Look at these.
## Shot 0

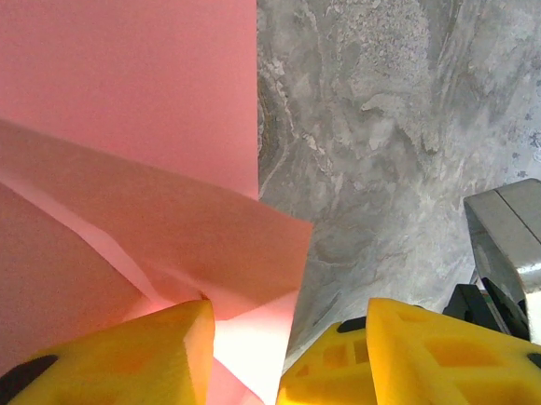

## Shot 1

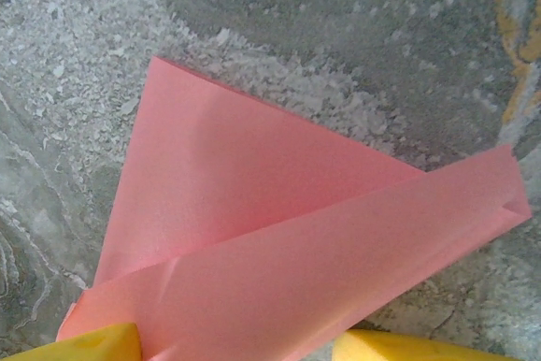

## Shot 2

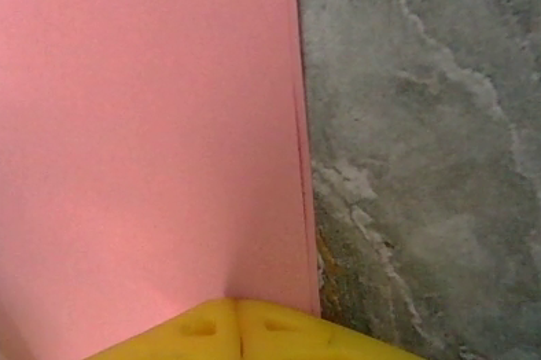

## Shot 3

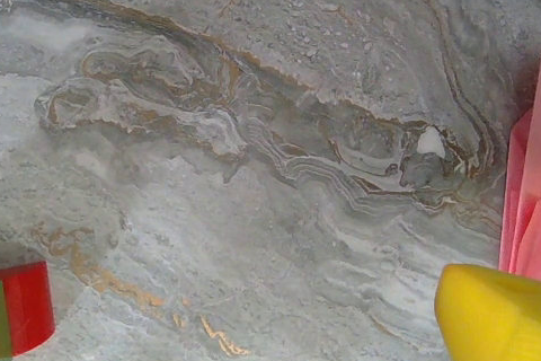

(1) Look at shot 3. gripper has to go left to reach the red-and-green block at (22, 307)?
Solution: yes
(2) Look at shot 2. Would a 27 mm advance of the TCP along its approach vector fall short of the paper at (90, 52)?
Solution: no
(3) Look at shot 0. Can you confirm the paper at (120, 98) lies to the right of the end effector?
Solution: no
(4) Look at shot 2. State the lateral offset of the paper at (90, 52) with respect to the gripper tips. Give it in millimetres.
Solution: 26 mm to the left to line up with the paper at (90, 52).
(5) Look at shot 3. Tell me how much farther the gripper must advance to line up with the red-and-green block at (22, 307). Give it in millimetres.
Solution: That'd be 61 mm.
